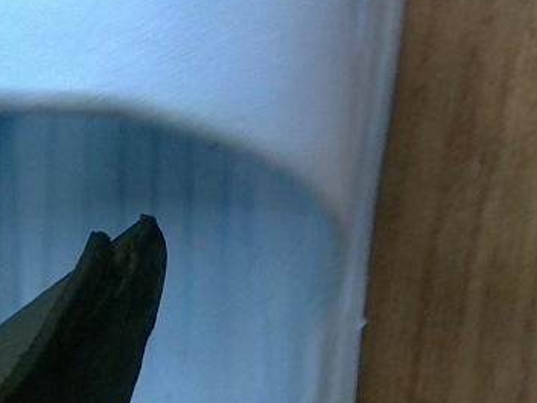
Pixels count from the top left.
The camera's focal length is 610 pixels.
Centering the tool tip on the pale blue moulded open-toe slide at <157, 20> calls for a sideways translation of 3.4 cm left.
